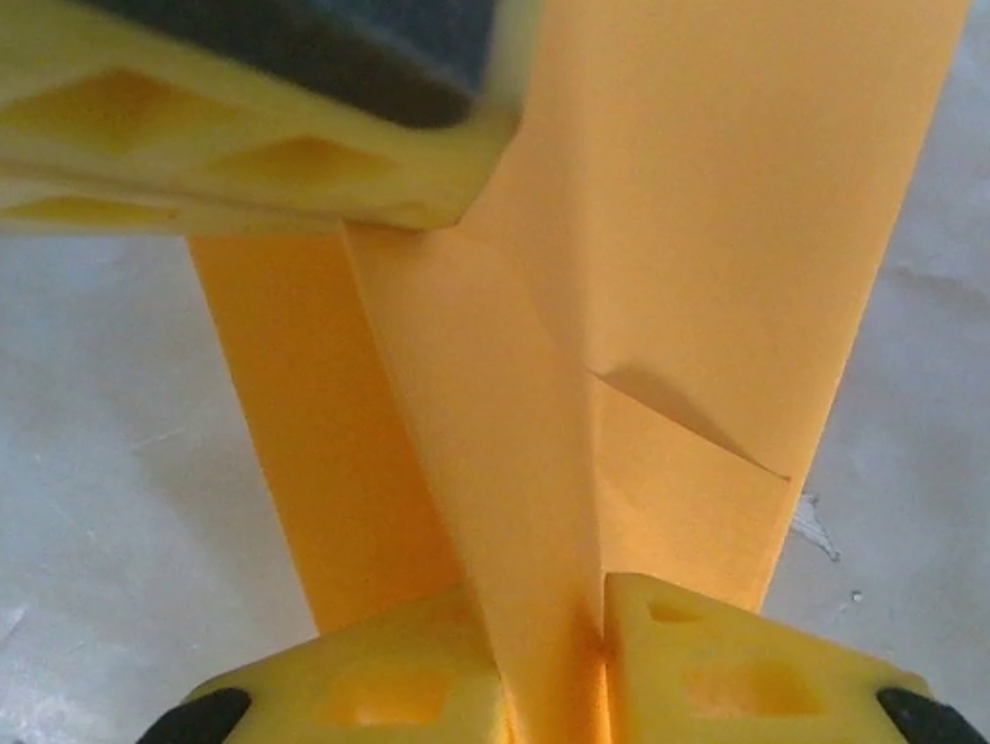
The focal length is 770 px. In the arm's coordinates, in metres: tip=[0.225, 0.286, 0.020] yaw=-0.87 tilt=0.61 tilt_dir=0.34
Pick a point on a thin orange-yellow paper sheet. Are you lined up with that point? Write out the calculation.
Thin orange-yellow paper sheet: pixel (616, 348)
Spot straight below the gripper: (568, 611)
Gap right in the picture ≈ 0.011 m
Gap up in the picture ≈ 0.033 m
Picture right, in the arm's axes = (cos(yaw), sin(yaw)) = (cos(-0.87), sin(-0.87)) = (0.645, -0.764)
Picture up, in the arm's axes = (-sin(yaw), cos(yaw)) = (0.764, 0.645)
Move = gap right * picture right + gap up * picture up = 0.011 * (0.645, -0.764) + 0.033 * (0.764, 0.645) = (0.032, 0.013) m
Target = tip + move = (0.225, 0.286) + (0.032, 0.013) = (0.257, 0.299) m
Distance to move = sqrt(0.032^2 + 0.013^2) = 0.035 m
Lined up (within 0.02 m)? 0.035 >= 0.02, so no
